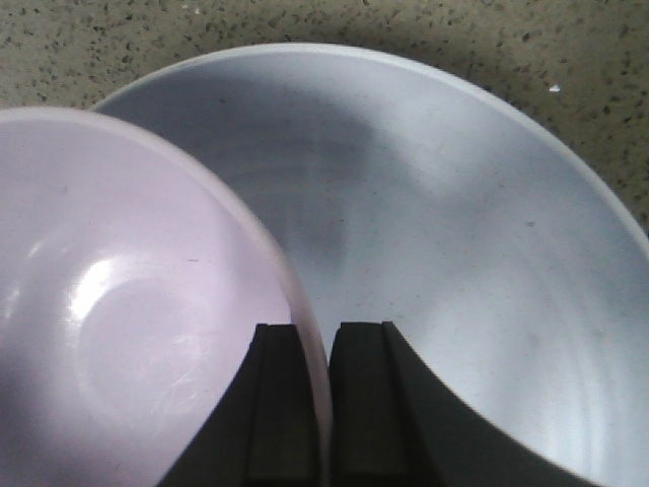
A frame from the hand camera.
[request] Of the spot at x=35, y=326 and the spot at x=360, y=396, which one is farther from the camera?
[reply] The spot at x=35, y=326, it's more distant.
[request] Measure the spot at x=403, y=22 to the spot at x=622, y=180, straight line.
[reply] 8.4 cm
[request] For this image, is the spot at x=99, y=44 less than 30 cm away from the camera?
[reply] yep
[request] How far away does the spot at x=622, y=180 sit from the point where this was shot?
[reply] About 15.2 cm from the camera.
[request] So how far away from us is the spot at x=563, y=234 in this picture?
[reply] Its depth is about 14.3 cm.
[request] How far apart, point to point, are the spot at x=360, y=396 and the spot at x=35, y=326?
[reply] It comes to 12.5 cm.
[request] what is distance of the spot at x=403, y=22 to the camera
[reply] I'd say 16.8 cm.
[request] Is distance camera to the spot at x=228, y=264 smaller than 10 cm?
[reply] nope
